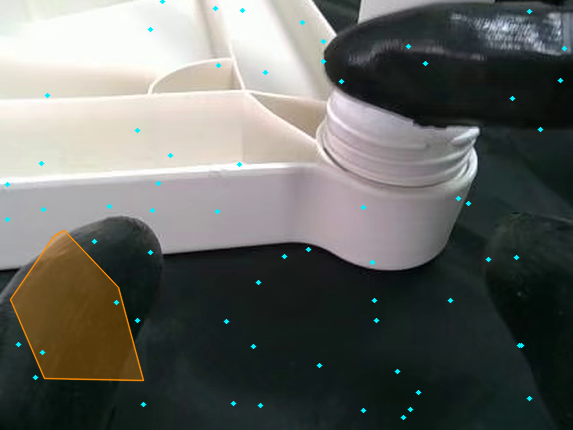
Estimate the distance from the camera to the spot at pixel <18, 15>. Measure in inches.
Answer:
9.7 inches
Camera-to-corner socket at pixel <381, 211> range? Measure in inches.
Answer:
5.7 inches
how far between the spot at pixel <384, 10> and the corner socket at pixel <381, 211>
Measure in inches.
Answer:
2.0 inches
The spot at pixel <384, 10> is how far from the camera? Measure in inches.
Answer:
4.7 inches
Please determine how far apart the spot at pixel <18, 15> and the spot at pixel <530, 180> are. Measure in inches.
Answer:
9.1 inches
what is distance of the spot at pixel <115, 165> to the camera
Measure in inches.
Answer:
6.0 inches
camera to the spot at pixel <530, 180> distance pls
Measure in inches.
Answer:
8.0 inches
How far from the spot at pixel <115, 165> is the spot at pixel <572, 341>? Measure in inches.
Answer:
4.7 inches
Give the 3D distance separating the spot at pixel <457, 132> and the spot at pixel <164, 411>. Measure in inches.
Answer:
3.7 inches
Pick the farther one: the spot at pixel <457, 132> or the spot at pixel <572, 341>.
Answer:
the spot at pixel <457, 132>
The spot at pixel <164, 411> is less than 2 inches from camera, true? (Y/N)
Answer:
N
